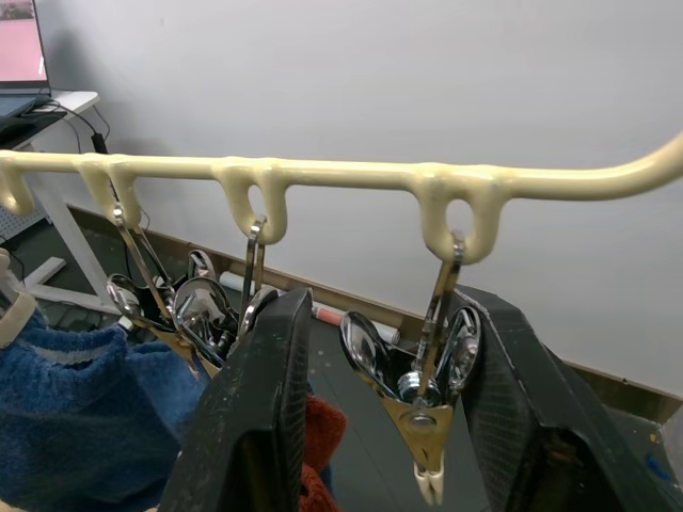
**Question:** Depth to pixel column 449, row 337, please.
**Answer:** Approx. 9.1 centimeters.

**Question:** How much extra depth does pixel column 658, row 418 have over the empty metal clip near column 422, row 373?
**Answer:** Approx. 80.2 centimeters.

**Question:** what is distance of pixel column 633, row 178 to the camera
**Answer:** Approx. 7.0 centimeters.

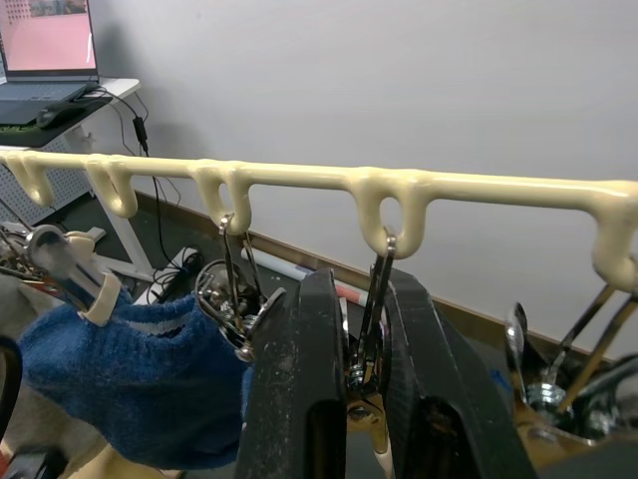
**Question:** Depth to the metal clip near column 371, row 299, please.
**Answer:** Approx. 8.8 centimeters.

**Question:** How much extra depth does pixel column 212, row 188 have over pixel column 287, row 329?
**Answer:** Approx. 2.6 centimeters.

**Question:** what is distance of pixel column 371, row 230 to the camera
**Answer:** Approx. 7.9 centimeters.

